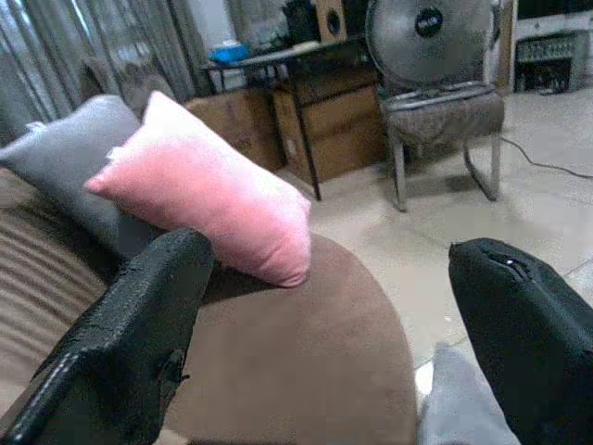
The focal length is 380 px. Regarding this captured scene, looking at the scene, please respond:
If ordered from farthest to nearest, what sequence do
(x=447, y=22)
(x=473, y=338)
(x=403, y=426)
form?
(x=447, y=22) > (x=403, y=426) > (x=473, y=338)

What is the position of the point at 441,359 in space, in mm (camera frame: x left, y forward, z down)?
(-204, 537, 195)

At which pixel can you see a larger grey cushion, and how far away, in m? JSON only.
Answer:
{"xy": [69, 158], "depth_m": 0.645}

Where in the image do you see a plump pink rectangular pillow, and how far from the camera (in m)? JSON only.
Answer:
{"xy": [208, 190], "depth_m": 0.620}

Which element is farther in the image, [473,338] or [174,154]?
[174,154]

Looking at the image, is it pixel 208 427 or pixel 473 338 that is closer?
pixel 473 338

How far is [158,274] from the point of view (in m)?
0.07

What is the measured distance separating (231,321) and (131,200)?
25.0 centimetres

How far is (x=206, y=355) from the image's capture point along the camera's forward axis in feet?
1.91

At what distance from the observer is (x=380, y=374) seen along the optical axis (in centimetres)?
50.6

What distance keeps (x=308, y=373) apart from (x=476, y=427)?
213 millimetres

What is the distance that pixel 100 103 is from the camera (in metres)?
0.76

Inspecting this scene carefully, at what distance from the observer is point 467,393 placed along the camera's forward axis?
486mm

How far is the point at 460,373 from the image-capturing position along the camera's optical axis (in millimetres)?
513

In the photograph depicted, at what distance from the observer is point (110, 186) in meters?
0.55

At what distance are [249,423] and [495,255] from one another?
0.47 m

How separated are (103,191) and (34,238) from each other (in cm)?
20.8

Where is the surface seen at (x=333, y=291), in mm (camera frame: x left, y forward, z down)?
(-60, 654, 120)

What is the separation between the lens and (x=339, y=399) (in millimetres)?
478
